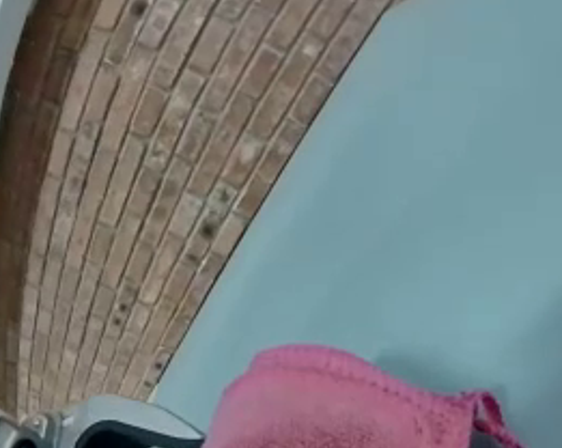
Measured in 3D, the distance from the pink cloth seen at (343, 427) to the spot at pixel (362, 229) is 21 centimeters.
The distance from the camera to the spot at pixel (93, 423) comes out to 16 centimeters.
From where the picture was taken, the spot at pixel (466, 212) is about 18 centimeters away.
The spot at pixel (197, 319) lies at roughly 84 centimeters from the camera.
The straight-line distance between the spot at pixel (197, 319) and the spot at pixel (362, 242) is 69 centimeters.
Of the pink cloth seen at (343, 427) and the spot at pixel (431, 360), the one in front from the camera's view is the pink cloth seen at (343, 427).
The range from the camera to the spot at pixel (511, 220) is 15 centimeters.
